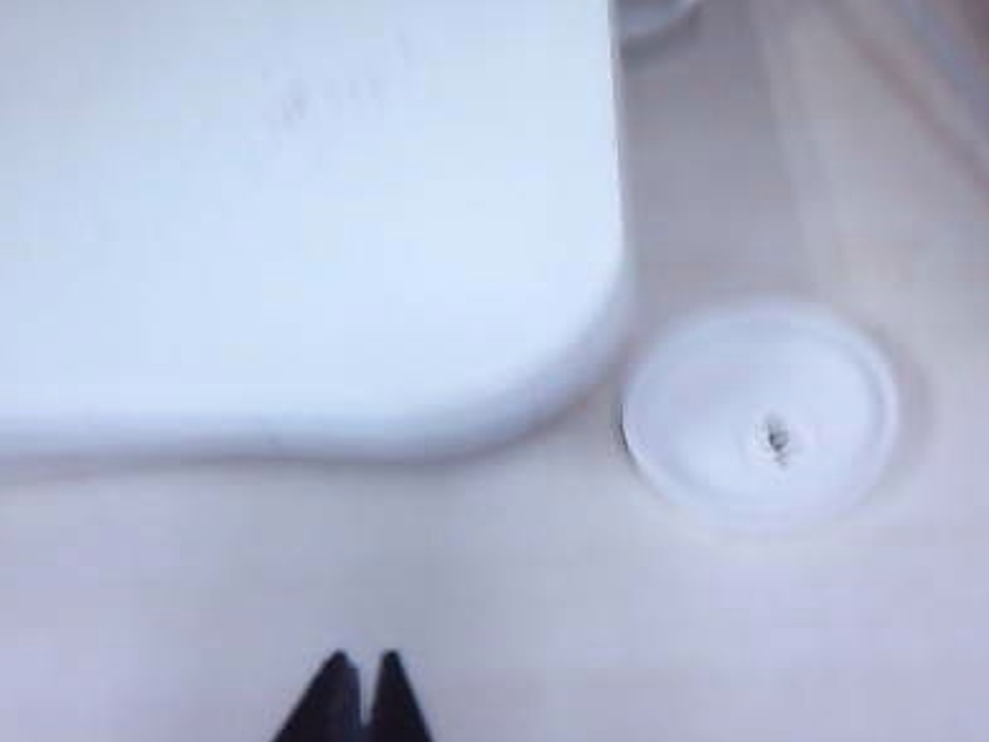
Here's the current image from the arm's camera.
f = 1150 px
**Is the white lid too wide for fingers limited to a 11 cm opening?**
Nope.

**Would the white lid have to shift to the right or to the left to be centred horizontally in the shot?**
Left.

